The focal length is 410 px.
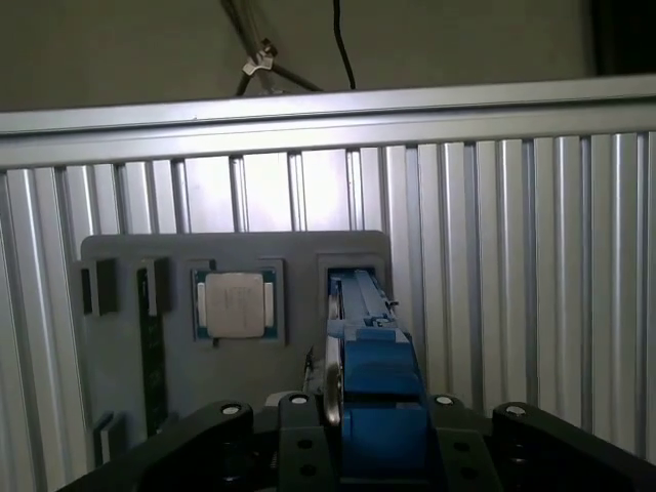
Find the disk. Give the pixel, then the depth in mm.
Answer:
[376, 361], 117 mm

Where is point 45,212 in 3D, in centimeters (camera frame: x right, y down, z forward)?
(-19.1, -2.7, 27.3)

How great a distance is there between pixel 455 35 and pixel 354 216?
95.1cm

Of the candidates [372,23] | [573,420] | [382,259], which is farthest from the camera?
[372,23]

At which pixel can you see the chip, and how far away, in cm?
(238, 303), 26.0 cm

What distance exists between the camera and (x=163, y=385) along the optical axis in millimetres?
273

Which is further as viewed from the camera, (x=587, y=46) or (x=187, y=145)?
(x=587, y=46)

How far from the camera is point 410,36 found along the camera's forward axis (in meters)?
1.01

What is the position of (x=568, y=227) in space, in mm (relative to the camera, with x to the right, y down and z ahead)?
(169, -17, 282)

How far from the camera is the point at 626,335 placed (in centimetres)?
28.6

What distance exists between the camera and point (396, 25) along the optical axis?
1005 mm

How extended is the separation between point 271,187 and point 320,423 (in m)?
0.20

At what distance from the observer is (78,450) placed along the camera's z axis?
0.28 m

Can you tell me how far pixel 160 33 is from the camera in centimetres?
99.6

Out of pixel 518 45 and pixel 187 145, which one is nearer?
pixel 187 145

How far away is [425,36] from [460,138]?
0.88 m

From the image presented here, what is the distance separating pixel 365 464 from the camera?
0.10 meters

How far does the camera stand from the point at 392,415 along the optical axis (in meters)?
0.10

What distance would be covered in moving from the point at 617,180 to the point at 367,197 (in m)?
0.18
